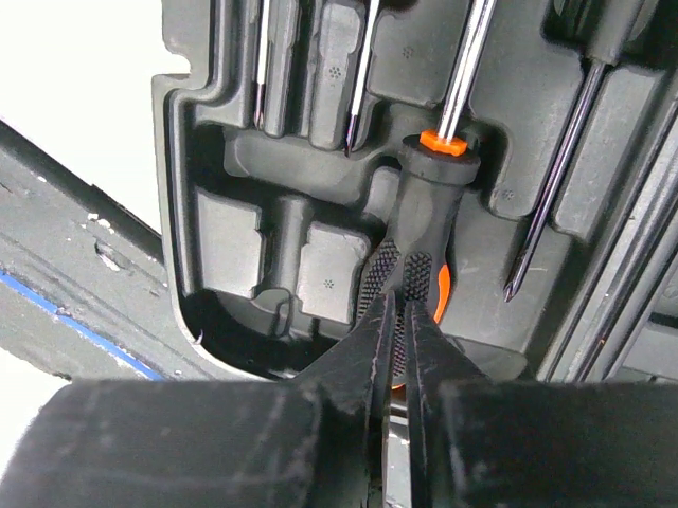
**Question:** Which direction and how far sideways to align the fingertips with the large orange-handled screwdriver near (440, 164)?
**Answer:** right by 0.5 in

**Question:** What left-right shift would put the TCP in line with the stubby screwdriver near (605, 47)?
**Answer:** right by 2.2 in

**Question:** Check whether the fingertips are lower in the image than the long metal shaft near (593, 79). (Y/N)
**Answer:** Y

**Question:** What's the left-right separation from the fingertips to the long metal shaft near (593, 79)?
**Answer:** right by 2.1 in

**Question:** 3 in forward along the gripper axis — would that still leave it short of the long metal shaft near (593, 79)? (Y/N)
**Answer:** N

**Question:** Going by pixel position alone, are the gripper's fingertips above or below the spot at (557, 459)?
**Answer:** above

